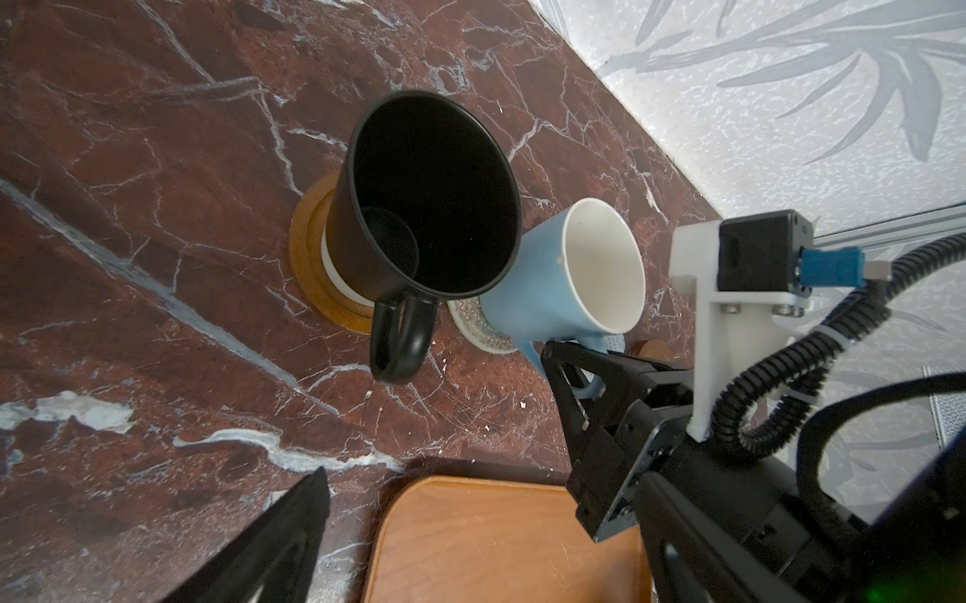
* **the cream woven coaster @ (471, 329) ahead of fingertips along the gripper's axis:** 17 cm
* **Own-frame vertical gripper shift toward the black mug @ (434, 209):** up
* **the brown wooden coaster @ (308, 250) forward distance from tips along the approach axis:** 14 cm
* **end effector tip to the light blue mug @ (544, 282) distance:** 13 cm
* **the black mug @ (434, 209) depth along approach from the gripper tips:** 16 cm
